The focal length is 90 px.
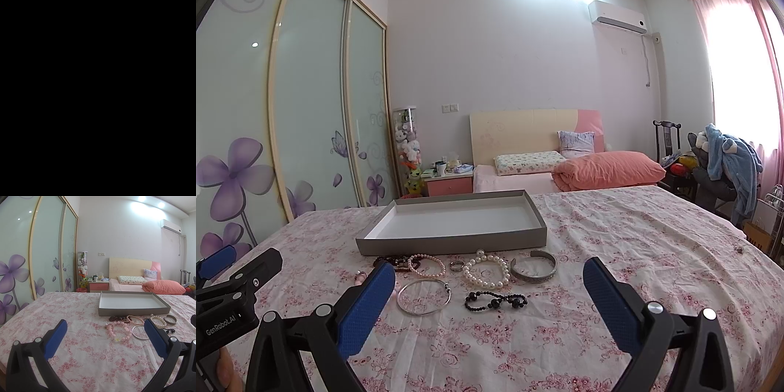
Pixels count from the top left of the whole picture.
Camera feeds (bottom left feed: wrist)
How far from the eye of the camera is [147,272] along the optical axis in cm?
210.3

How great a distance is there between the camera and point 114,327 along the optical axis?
0.287 m

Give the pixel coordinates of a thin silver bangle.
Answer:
(138, 332)

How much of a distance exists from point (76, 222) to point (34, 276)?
1.986 metres

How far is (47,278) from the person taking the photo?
1.183m

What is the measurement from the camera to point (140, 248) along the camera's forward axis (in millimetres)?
2094

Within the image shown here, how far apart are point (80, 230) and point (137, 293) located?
238.4cm

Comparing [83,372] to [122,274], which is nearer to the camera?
[83,372]

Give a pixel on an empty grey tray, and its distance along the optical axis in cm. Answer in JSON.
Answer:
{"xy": [134, 311], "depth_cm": 33.3}

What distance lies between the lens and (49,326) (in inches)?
11.14

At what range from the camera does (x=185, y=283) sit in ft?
5.798

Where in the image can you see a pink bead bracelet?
[118,331]

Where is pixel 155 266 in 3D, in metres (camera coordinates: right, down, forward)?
(1.571, -0.767, 2.137)

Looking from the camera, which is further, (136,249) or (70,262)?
(136,249)

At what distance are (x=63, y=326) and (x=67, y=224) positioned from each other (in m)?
2.127

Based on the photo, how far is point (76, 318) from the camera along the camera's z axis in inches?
13.32

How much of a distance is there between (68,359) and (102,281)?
204.7 centimetres

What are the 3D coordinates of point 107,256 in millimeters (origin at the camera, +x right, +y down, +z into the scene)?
(233, -976, 2238)

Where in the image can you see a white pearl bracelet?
[159,320]

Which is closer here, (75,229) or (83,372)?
(83,372)

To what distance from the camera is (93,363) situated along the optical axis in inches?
6.58

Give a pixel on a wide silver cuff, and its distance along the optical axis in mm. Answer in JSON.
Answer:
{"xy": [170, 319], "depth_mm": 286}
